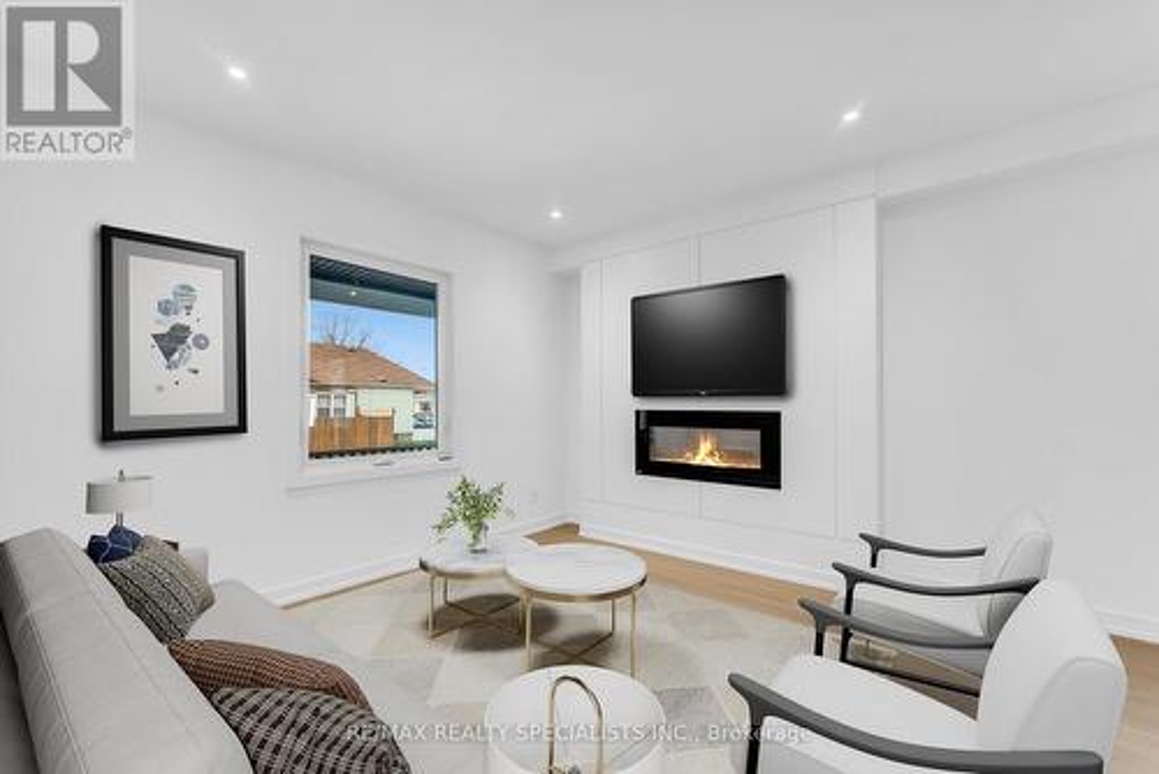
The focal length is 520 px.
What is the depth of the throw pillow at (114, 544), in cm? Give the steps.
Edges: (88, 556), (139, 533)
True size: about 20.4 cm
Size in the image = sqrt((139 - 88)^2 + (556 - 533)^2) = 56 px
Depth = focal length * true size / size in the image = 520 * 20.4 / 56 = 189.4 cm
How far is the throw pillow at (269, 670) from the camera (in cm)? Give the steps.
Edges: (168, 644), (371, 709)
True size: about 41.3 cm
Size in the image = sqrt((371 - 168)^2 + (709 - 644)^2) = 213 px
Depth = focal length * true size / size in the image = 520 * 41.3 / 213 = 100.8 cm
